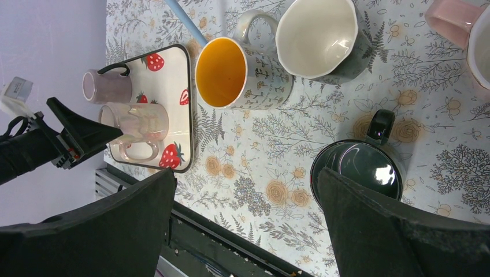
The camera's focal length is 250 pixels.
A curtain is lowered over the photo from its top edge. Which of the handle at (x=451, y=15) or the black mug at (x=364, y=160) gets covered first?
Answer: the handle
Which way, left or right, should the view swing so the shot moves off the handle at (x=451, y=15) and onto the black mug at (x=364, y=160)?
Answer: left
Sorting detections by x descending, would the handle at (x=451, y=15) come before or after an object sitting exactly at the image centre?
Answer: before
Would shifting the gripper slightly leftward, as seen by the camera, bring it nearer to the black mug at (x=364, y=160)?
Answer: no
With y measured downward from the top of the image, whose center has the higher y number, the handle at (x=451, y=15) or the black mug at (x=364, y=160)?
Answer: the black mug
